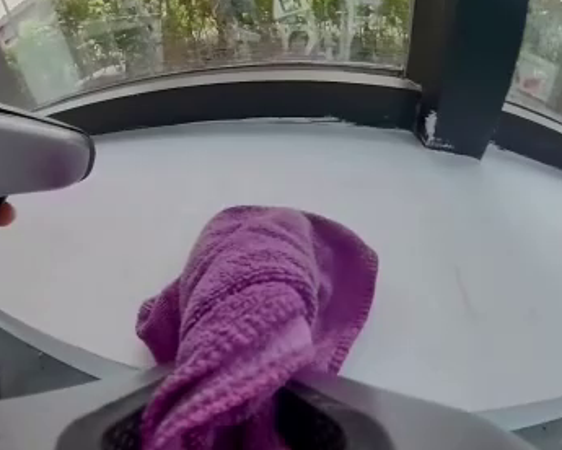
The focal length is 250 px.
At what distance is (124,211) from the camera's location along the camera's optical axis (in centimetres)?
18.8

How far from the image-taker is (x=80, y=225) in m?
0.174

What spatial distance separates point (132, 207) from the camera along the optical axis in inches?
7.50

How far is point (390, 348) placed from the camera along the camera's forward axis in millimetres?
119

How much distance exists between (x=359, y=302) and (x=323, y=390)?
0.058m

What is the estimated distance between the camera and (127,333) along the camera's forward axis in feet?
0.376

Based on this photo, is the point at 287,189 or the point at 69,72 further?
the point at 69,72

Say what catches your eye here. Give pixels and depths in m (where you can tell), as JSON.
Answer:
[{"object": "purple cloth", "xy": [256, 335], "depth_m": 0.075}, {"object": "white sill", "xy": [492, 271]}]

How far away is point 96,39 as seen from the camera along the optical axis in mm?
288

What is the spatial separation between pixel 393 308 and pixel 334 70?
305 millimetres

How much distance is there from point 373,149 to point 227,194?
0.162 metres

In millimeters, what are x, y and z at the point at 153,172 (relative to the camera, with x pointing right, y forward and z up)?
(-129, 229, 57)

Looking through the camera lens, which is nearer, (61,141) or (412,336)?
(61,141)

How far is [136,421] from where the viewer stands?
0.053 meters

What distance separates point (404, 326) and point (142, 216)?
0.203 meters

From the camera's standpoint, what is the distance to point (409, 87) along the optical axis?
0.260m

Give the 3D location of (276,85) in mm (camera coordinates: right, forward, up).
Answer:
(-1, 266, 160)

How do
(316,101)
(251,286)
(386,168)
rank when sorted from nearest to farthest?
(251,286)
(386,168)
(316,101)
